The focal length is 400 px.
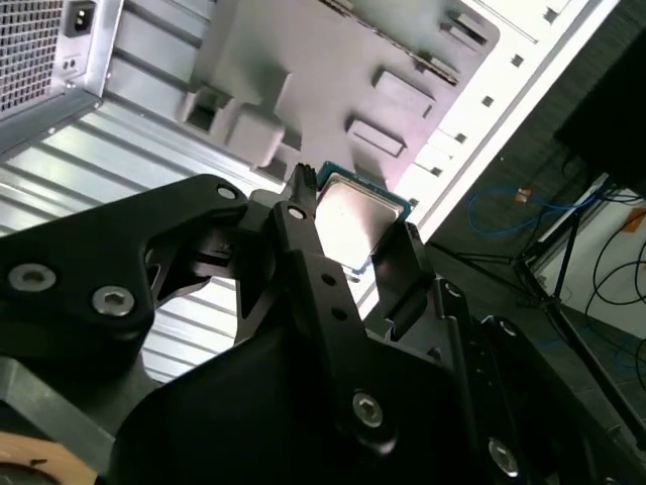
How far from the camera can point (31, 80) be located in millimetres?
267

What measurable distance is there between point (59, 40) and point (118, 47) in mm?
67

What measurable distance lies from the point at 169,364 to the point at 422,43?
1.676 feet

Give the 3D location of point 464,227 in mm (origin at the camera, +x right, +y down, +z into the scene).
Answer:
(518, -45, 1447)

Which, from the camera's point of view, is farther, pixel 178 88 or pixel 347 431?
pixel 178 88

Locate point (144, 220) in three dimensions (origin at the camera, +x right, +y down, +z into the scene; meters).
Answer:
(-0.037, -0.004, 0.084)

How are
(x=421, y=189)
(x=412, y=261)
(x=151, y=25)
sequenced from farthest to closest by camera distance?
(x=421, y=189) → (x=151, y=25) → (x=412, y=261)

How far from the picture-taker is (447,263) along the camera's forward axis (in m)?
1.513

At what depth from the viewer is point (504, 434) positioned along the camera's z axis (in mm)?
72

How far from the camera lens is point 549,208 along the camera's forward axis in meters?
1.395

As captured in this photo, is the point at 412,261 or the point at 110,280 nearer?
the point at 110,280

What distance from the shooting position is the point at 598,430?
0.293 feet

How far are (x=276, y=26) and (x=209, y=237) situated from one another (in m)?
0.285

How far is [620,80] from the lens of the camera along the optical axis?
111.7 cm

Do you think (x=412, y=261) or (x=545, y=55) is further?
(x=545, y=55)

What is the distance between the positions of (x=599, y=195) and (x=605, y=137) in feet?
0.553

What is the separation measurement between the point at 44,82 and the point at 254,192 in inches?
10.22

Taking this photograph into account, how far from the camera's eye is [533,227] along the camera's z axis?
4.729ft

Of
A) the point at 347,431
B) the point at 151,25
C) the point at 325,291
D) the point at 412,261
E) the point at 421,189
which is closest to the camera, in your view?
the point at 347,431

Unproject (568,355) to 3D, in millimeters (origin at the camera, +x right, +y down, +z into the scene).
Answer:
(1144, 533, 1834)

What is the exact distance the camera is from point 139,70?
351 mm

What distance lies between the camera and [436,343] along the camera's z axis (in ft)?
0.324

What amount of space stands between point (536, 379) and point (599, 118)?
134.1cm
